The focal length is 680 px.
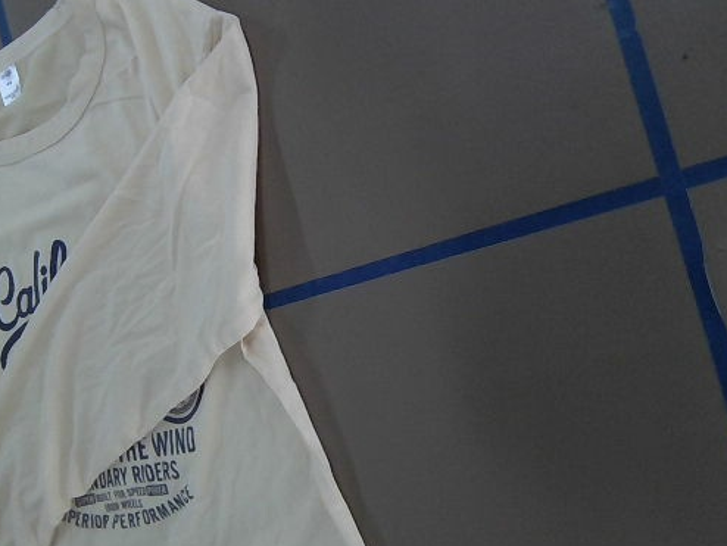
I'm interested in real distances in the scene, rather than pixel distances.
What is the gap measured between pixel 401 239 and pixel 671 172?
0.474ft

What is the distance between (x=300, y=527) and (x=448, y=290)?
0.176 metres

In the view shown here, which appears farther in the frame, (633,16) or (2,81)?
(2,81)

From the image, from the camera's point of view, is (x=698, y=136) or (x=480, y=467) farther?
(x=480, y=467)

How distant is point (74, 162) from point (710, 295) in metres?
0.412

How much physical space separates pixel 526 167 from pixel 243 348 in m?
0.199

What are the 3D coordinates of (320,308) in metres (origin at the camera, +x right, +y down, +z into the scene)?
(-0.027, 0.022, 0.416)

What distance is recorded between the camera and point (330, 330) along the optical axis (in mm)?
414

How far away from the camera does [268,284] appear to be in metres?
0.429

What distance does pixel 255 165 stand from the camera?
0.422m

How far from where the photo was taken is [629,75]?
34.5 cm

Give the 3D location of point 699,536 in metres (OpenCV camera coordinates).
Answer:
(0.168, 0.132, 0.345)

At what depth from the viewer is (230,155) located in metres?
0.421

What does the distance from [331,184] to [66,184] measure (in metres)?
0.209

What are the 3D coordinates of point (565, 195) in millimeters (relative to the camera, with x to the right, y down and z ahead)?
(106, -41, 360)

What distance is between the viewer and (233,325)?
41.2 centimetres

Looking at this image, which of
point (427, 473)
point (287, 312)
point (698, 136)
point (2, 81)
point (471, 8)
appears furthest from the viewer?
point (2, 81)

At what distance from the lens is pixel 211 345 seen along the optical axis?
0.424m

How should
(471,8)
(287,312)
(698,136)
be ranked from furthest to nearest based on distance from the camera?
(287,312), (471,8), (698,136)

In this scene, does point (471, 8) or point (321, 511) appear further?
point (321, 511)

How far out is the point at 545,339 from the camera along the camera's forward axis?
1.205 ft

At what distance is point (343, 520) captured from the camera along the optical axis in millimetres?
411

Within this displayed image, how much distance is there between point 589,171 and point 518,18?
0.296ft
